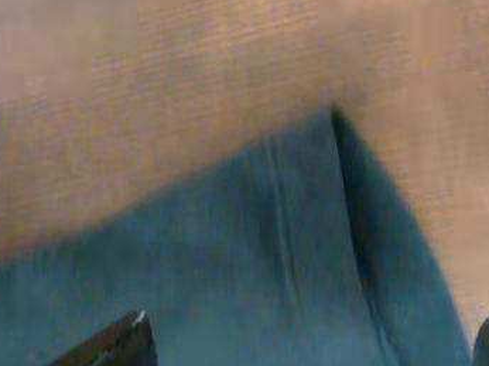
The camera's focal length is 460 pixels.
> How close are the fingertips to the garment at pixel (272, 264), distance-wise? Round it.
3in, roughly.
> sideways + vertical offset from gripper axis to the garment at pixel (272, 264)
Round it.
Go 1in to the left and 1in down.
